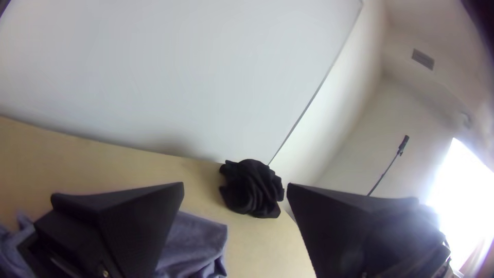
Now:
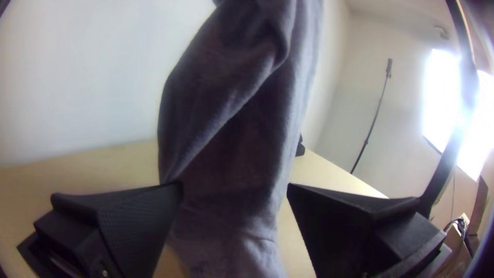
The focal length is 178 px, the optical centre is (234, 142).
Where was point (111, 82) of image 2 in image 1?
[104, 68]
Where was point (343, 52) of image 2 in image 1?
[363, 113]
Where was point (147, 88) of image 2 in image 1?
[139, 88]
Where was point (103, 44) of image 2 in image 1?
[109, 24]
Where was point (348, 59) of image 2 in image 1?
[365, 122]
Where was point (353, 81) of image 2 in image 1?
[362, 146]
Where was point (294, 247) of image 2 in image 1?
out of view
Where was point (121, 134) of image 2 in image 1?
[99, 124]
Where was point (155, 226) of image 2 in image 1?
on the gripper
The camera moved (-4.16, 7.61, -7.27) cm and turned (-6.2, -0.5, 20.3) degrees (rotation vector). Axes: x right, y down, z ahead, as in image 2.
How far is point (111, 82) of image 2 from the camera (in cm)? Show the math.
Match in image 1: (104, 68)
Lens distortion: too large to triangulate
Estimated depth ~ 42.9 cm
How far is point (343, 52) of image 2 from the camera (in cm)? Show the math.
Match in image 1: (363, 113)
Lens distortion: too large to triangulate
Estimated depth ~ 138.8 cm
